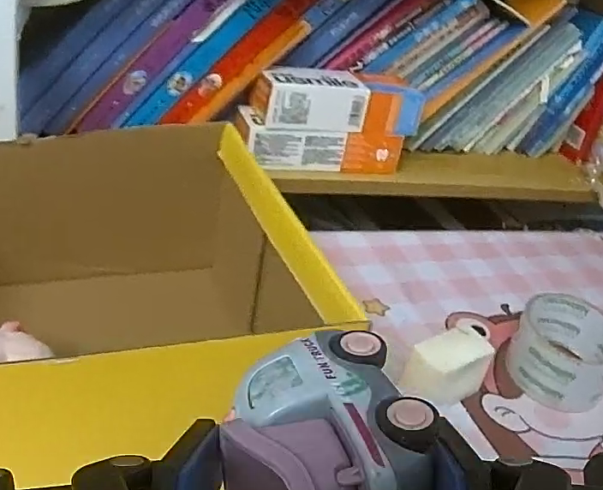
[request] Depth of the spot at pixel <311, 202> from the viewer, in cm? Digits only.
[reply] 59.4
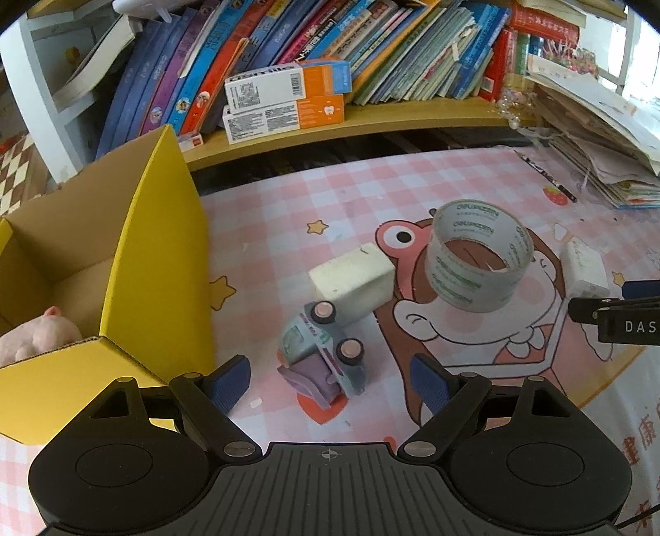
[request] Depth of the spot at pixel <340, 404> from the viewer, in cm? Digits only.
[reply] 18.1
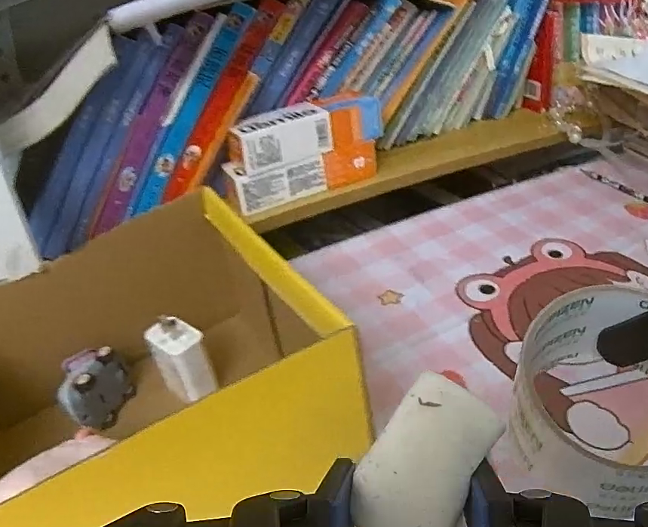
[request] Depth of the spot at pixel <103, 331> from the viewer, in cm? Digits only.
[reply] 40.7
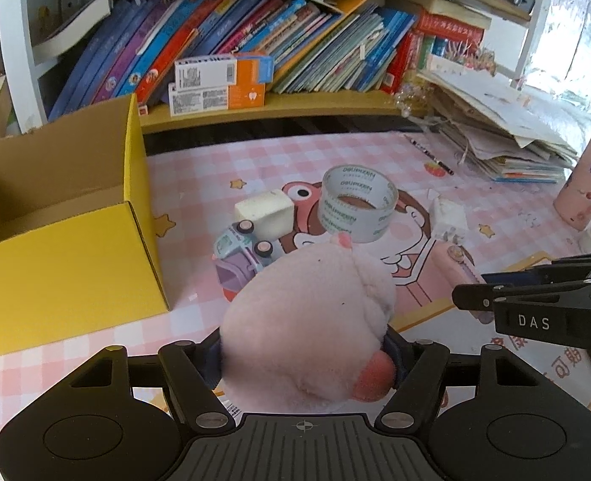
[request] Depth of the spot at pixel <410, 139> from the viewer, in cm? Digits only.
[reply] 51.9
